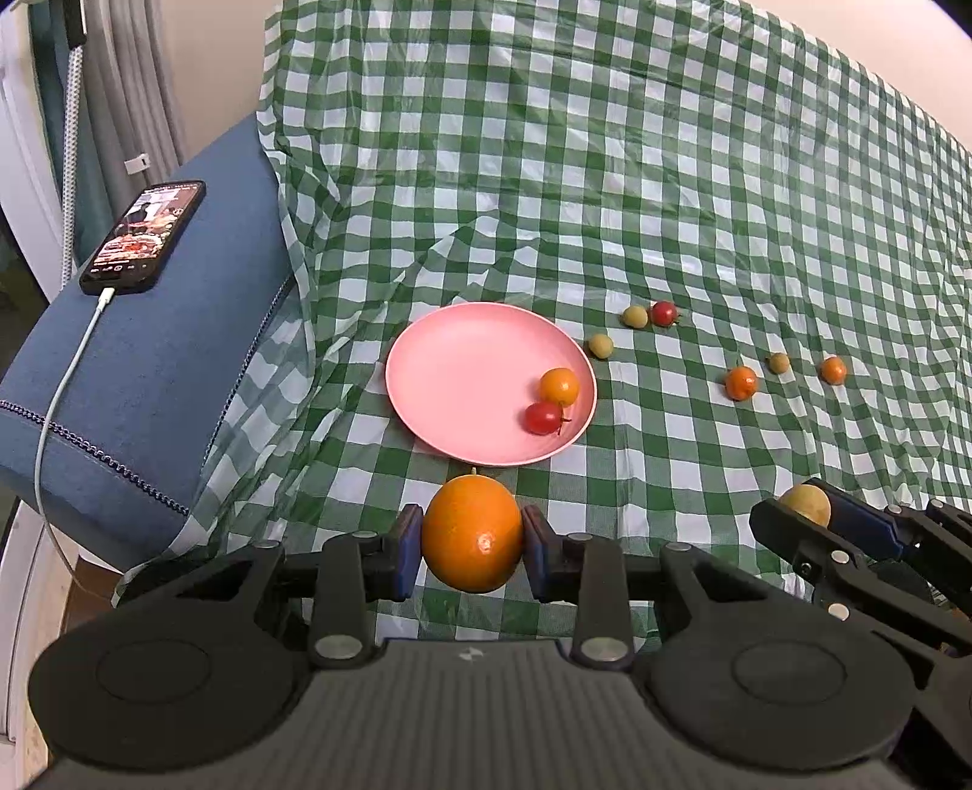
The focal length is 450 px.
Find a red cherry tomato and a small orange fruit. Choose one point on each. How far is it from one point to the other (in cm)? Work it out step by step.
Red cherry tomato: at (543, 417), depth ≈ 39.4 cm
Small orange fruit: at (559, 385), depth ≈ 40.7 cm
Difference across the image ≈ 3.3 cm
Depth difference = 40.7 - 39.4 = 1.3 cm
Distance = √(difference across the image² + depth difference²) = √(3.3² + 1.3²) = 3.5 cm
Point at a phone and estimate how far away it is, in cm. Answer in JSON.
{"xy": [143, 238], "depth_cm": 28.9}
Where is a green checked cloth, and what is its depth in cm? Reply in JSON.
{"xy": [668, 183], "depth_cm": 57.9}
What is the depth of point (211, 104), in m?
0.703
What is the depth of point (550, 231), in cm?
60.3
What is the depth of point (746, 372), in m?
0.435
